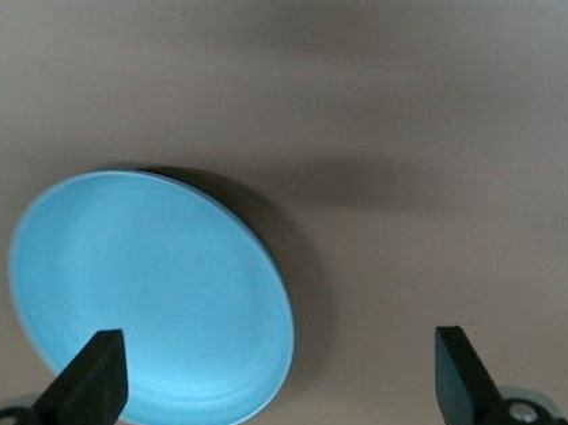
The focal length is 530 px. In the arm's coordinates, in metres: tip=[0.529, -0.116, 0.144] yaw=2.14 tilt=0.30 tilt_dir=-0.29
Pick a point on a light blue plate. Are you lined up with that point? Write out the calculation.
Light blue plate: at (128, 250)
Where the gripper would land: (357, 164)
Gap right in the image ≈ -0.157 m
Gap up in the image ≈ -0.071 m
Image right, in the arm's axes = (cos(yaw), sin(yaw)) = (cos(2.14), sin(2.14)) = (-0.539, 0.842)
Image up, in the arm's axes = (-sin(yaw), cos(yaw)) = (-0.842, -0.539)
Move = gap right · image right + gap up · image up = -0.157 · (-0.539, 0.842) + (-0.071) · (-0.842, -0.539) = (0.144, -0.094) m
New position = tip + move = (0.529, -0.116) + (0.144, -0.094) = (0.673, -0.210) m
Distance to move = √(0.144² + (-0.094)²) = 0.172 m
Lined up (within 0.02 m)? 0.172 ≥ 0.02, so no
